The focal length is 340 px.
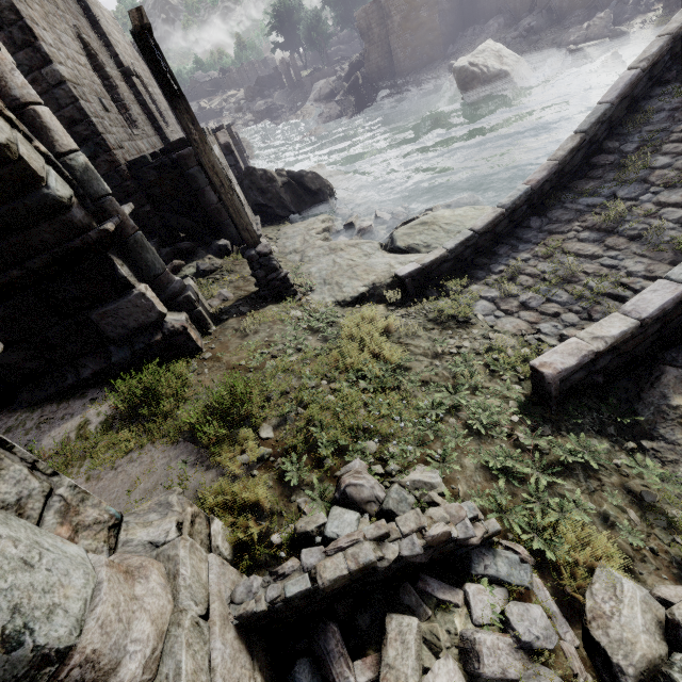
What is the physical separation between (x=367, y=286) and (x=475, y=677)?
6361 millimetres

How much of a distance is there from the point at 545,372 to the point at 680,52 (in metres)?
7.95

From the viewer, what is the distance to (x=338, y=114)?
4012 centimetres

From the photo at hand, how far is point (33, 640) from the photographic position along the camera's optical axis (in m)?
1.41

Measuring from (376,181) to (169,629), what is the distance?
19.6 m

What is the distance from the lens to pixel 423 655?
2461 mm

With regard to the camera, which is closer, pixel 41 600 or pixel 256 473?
pixel 41 600

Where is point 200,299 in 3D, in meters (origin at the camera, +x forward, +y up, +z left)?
(6.79, 0.82, 2.79)

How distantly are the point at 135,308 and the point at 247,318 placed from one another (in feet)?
5.97

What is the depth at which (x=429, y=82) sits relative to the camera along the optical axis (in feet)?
105

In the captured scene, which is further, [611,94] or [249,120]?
[249,120]

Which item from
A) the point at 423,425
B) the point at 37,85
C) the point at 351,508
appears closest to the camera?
the point at 351,508

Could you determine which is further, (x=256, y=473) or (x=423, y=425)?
(x=423, y=425)

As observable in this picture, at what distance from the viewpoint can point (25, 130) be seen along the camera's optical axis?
428 centimetres

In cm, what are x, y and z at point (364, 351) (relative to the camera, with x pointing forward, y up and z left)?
(569, -17, -40)

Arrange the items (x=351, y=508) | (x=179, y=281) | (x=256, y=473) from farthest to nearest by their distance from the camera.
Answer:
(x=179, y=281)
(x=256, y=473)
(x=351, y=508)

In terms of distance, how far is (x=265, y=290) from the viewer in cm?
740

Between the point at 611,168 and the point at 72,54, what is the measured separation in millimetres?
14499

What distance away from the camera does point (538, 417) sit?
4.34 m

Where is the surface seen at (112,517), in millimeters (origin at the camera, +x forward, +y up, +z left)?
(2557, -1322, 1714)

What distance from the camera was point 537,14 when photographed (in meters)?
26.2

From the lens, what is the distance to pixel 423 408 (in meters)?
4.51

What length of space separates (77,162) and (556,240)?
8.34m
